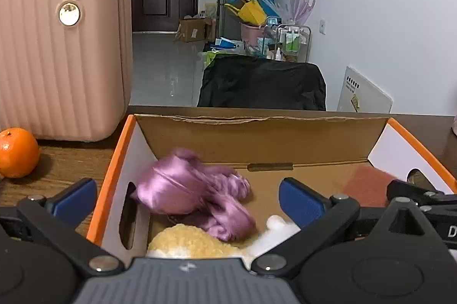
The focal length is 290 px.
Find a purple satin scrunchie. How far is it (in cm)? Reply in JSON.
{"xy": [179, 186], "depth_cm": 21.3}
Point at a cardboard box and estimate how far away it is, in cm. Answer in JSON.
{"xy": [325, 150], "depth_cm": 32.2}
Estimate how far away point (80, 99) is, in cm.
32.0
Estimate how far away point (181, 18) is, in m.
4.407
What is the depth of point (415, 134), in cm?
39.7
